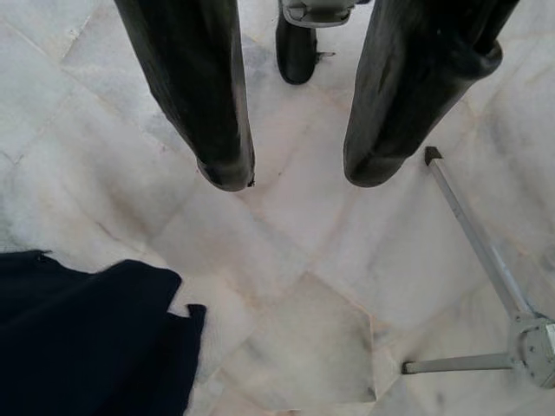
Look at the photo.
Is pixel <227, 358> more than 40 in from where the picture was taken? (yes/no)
no

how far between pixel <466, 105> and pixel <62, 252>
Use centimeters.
Roughly 82.0 cm in a straight line.

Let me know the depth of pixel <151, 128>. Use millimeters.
I'd say 631 mm.

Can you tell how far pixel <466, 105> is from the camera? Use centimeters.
Close to 65.3 cm.

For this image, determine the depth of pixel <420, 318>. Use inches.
28.7 in from the camera.

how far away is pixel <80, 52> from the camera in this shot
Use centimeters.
Somewhere near 59.9 cm.

